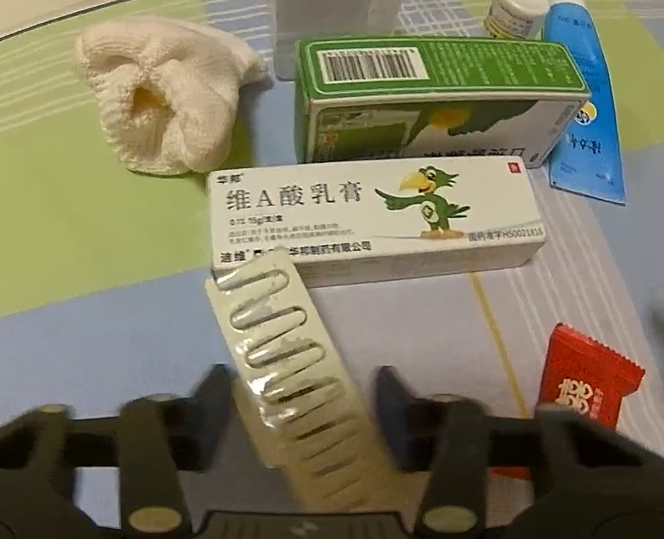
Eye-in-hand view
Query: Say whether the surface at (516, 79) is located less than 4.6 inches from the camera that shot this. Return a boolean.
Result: false
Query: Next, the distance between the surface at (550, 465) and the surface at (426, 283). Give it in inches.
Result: 5.2 inches
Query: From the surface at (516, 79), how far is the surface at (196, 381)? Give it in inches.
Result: 6.6 inches
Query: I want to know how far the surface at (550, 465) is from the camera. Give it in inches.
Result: 2.9 inches
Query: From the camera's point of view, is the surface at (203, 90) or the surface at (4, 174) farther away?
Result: the surface at (4, 174)
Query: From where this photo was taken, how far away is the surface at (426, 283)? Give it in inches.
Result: 8.0 inches
